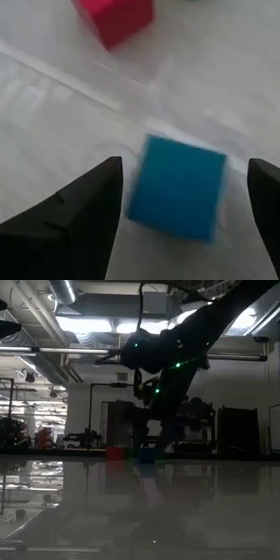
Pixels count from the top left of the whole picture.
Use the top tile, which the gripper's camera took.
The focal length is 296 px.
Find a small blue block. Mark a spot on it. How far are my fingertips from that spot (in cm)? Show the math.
Where the fingertips would meet: at (188, 173), depth ≈ 10.9 cm
Small blue block: at (177, 187), depth ≈ 10.3 cm
Ahead = object depth - fingertip depth = 10.3 - 10.9 = -0.6 cm
Right of the fingertips ≈ -0.4 cm
Down from the fingertips ≈ 0.4 cm
Total distance = √(ahead² + right² + down²) = √((-0.6)² + (-0.4)² + 0.4²) = 0.8 cm
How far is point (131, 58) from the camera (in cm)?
15.2
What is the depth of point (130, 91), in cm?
14.7
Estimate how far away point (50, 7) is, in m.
0.163
